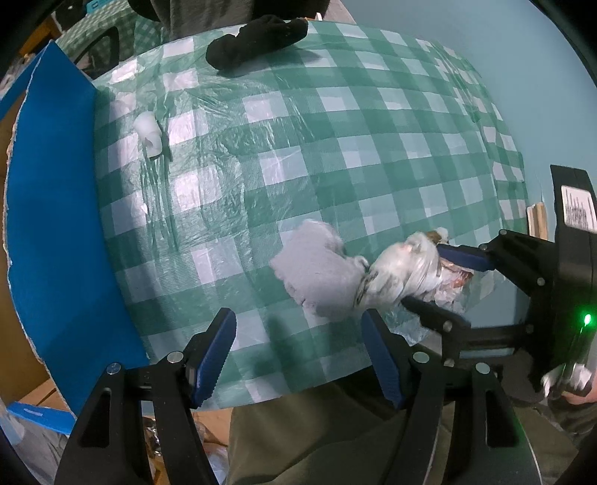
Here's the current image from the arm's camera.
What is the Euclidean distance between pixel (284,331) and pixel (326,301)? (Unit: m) Around 0.048 metres
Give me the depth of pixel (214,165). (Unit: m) Around 0.162 metres
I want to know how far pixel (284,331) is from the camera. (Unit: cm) Around 17.4 centimetres
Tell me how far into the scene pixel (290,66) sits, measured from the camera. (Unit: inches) Around 6.7 inches
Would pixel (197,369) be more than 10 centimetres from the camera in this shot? No
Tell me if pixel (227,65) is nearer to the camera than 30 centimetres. Yes
